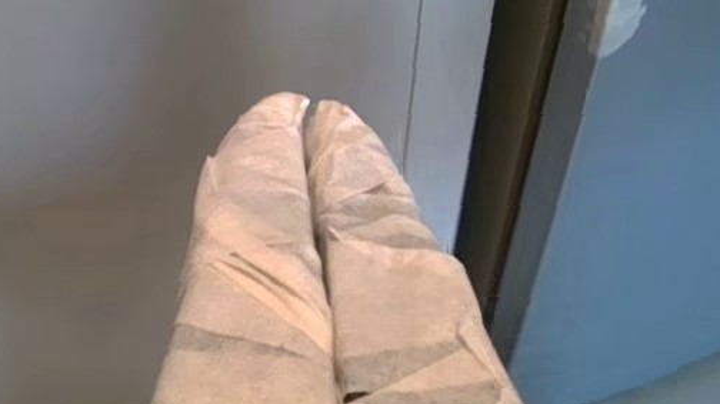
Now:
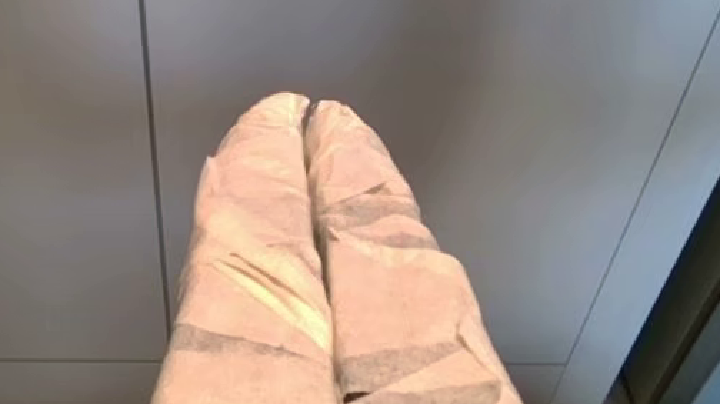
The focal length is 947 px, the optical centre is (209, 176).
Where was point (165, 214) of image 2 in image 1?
out of view
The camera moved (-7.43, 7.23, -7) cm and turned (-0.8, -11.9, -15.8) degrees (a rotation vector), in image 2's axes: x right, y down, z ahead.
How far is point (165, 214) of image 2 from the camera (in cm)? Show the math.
Same point in image 1: out of view, so can't triangulate
Depth by eye ~ 90.6 cm
